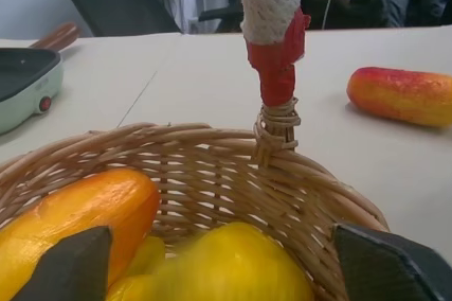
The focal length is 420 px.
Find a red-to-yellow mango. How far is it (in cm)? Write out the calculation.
Position in the image: (433, 100)
Edge pixels: (409, 120), (414, 72)
Size in pixels = √((414 − 409)² + (120 − 72)²) = 48 px
Actual size ≈ 4.7 cm
Distance from the camera = focal length × actual size ÷ size in pixels = 420 × 4.7 ÷ 48 = 41.1 cm
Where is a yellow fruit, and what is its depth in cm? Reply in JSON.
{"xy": [150, 253], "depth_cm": 23.8}
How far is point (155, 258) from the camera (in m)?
0.24
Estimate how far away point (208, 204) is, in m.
0.25
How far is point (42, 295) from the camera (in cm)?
6.8
